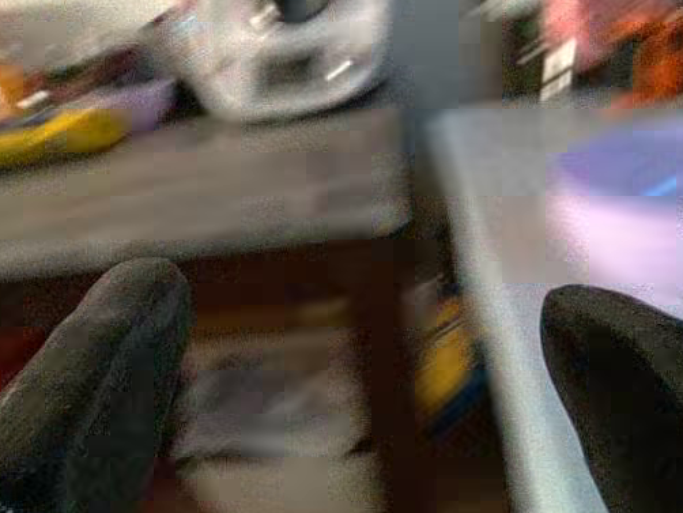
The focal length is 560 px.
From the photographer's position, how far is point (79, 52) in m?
0.965

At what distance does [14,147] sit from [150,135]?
0.628 feet

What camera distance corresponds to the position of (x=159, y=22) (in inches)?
36.98

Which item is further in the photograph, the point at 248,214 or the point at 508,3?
the point at 508,3

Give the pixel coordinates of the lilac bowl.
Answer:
[675, 207]

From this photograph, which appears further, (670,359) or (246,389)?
(246,389)

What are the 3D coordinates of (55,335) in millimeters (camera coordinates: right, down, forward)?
(-38, 11, 72)

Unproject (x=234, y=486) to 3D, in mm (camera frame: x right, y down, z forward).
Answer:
(-172, 370, 877)

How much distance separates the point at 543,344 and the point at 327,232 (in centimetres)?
33.4

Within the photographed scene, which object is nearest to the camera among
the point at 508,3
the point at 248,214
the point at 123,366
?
the point at 123,366

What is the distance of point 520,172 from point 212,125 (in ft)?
1.783

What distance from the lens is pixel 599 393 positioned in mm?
84

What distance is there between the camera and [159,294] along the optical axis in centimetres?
8.6

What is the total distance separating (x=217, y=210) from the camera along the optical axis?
0.492m

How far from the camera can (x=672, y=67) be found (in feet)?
1.840

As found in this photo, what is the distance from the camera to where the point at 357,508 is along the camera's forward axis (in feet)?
2.960

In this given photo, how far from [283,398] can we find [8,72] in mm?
713

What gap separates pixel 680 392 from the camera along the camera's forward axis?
0.067 meters
